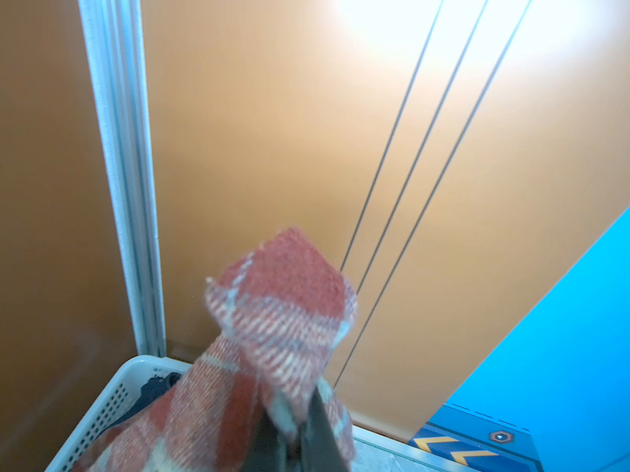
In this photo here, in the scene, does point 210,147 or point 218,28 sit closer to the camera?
point 218,28

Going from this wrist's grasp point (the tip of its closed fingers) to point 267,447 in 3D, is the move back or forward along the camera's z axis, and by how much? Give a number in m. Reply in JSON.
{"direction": "back", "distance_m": 0.034}

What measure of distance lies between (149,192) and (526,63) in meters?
0.49

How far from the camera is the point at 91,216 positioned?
1.118ft

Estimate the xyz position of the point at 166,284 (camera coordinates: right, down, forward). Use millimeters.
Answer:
(-295, 89, 499)

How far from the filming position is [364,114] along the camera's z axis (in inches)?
12.28

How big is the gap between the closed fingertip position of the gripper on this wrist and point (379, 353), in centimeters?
45.8

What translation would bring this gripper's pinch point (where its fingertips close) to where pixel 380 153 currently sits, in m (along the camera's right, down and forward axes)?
(0.088, -0.145, 0.237)

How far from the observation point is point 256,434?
66mm

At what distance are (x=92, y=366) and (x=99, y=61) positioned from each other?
1.480 ft

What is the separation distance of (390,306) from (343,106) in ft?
0.98

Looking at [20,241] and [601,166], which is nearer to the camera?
[20,241]

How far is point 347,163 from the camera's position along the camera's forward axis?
34.3 centimetres

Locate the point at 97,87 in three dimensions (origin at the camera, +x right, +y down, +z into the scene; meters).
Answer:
(-0.259, -0.165, 0.290)

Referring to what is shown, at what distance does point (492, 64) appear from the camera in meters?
0.28

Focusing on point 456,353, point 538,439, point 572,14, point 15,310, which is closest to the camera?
point 572,14

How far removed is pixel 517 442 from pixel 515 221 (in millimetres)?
481

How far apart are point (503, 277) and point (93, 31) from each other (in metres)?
0.58

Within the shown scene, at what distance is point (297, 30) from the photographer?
10.99 inches

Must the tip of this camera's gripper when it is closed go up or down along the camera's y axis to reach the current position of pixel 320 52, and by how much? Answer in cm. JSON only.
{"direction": "up", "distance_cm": 23.7}

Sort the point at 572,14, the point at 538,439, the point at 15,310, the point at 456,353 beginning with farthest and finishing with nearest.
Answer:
1. the point at 538,439
2. the point at 456,353
3. the point at 15,310
4. the point at 572,14

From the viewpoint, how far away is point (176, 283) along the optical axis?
0.49 metres

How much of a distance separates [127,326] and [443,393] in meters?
0.63

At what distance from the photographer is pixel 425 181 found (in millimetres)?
343

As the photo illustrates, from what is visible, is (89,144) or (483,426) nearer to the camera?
(89,144)

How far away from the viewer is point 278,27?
280 mm

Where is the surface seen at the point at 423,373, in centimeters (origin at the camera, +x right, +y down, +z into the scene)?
(19.7, 23.8, 51.5)
